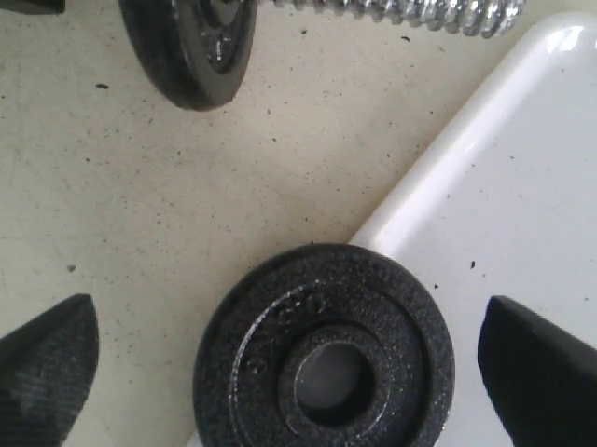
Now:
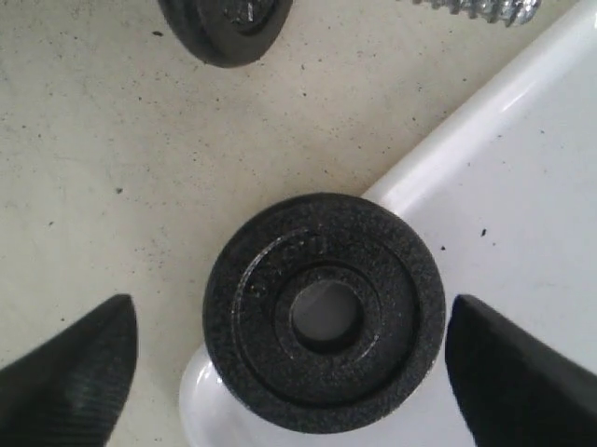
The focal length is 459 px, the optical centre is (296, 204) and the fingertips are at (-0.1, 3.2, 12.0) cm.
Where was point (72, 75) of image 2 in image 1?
[2, 140]
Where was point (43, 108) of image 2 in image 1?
out of view
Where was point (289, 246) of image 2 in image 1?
[285, 309]
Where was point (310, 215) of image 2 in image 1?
[305, 272]
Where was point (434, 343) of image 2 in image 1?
[447, 391]
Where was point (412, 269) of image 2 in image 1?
[417, 316]
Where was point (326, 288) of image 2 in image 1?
[327, 349]
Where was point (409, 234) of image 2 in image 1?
[408, 278]
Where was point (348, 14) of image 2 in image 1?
[308, 54]
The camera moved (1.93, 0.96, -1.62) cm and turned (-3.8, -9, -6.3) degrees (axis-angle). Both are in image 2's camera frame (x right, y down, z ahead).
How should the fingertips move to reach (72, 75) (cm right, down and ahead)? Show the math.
Match in image 1: (2, 140)
Lens distortion: small
Corrected for the turn = (2, 140) rotated by (3.8, 9, 6.3) degrees = (101, 89)
Disparity in x = 101 − 72 = 29 px
Pixels from centre = 101 − 296 = -195 px
Depth = (focal length × move right − pixels from centre × move ahead) / disparity = (459 × 1.93 − (-195) × (-1.62)) / 29 = (885.87 − 315.9) / 29 = 569.97 / 29 = 19.7 cm
Right of the camera = (x − centre x) × depth / focal length = (72 − 296) × 19.7 / 459 = -9.6 cm
Down from the camera = (y − centre y) × depth / focal length = (75 − 204) × 19.7 / 459 = -5.5 cm
Offset = (right, down, depth) − fingertips = (-9.6, -5.5, 19.7) − (-0.1, 3.2, 12.0) = (-9.5, -8.7, 7.7) cm
Would closing now pinch that exact spot? no
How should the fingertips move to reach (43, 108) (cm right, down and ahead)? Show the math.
Match in image 1: out of view, so can't triangulate
Depth ≈ 19.4 cm
Right of the camera = (x − centre x) × depth / focal length = (43 − 296) × 19.4 / 459 = -10.7 cm
Down from the camera = (y − centre y) × depth / focal length = (108 − 204) × 19.4 / 459 = -4.1 cm
Offset = (right, down, depth) − fingertips = (-10.7, -4.1, 19.4) − (-0.1, 3.2, 12.0) = (-10.6, -7.3, 7.4) cm
Would closing now pinch that exact spot? no
